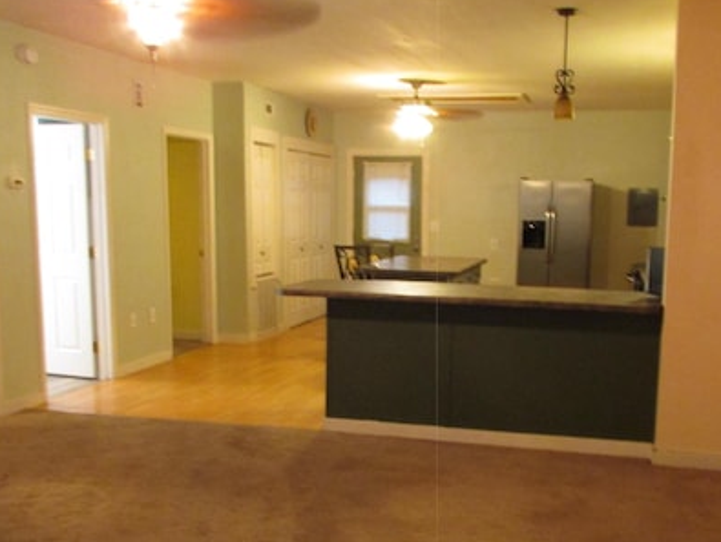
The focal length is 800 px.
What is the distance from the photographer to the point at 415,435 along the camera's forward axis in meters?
4.86

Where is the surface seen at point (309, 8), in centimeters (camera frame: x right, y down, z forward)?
(-28, -149, 468)

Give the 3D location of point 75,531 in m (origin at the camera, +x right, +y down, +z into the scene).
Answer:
(-1.22, 1.13, 3.45)

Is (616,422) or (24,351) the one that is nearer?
(616,422)

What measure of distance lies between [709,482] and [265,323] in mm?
5077

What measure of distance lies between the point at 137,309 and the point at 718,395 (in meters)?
4.63

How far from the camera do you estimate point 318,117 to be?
372 inches

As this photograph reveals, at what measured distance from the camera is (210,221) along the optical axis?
7693 mm

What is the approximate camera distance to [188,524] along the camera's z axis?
351 cm

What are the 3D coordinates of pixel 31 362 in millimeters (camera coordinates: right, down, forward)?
(-2259, 639, 5641)

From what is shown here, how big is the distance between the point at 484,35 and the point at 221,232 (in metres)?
3.52

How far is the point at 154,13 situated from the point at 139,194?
376cm

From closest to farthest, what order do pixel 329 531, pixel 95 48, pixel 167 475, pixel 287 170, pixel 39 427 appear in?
pixel 329 531 < pixel 167 475 < pixel 39 427 < pixel 95 48 < pixel 287 170

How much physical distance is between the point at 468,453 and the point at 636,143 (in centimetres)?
565

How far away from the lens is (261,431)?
498cm

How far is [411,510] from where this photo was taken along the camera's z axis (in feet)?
12.0

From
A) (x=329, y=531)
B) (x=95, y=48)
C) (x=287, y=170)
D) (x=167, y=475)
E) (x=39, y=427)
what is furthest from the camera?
(x=287, y=170)

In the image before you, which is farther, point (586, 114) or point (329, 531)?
point (586, 114)

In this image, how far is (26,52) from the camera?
5.49 meters

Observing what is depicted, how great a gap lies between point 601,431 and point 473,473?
2.88ft

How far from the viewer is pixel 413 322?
16.0 feet

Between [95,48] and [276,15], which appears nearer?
[276,15]

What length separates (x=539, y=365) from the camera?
15.1 feet
